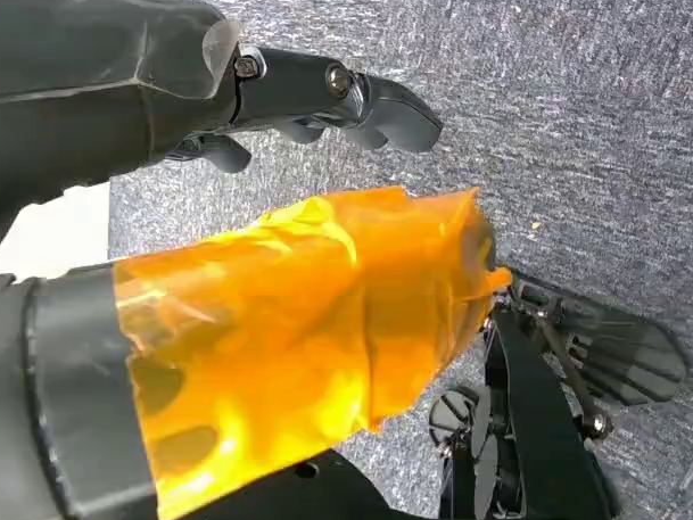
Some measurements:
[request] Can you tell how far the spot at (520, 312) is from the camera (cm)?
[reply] That's 56.8 cm.
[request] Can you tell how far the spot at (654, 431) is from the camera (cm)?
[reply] That's 53.3 cm.
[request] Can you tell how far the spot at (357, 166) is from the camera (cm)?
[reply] That's 71.6 cm.
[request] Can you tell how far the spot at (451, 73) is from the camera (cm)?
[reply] That's 60.4 cm.
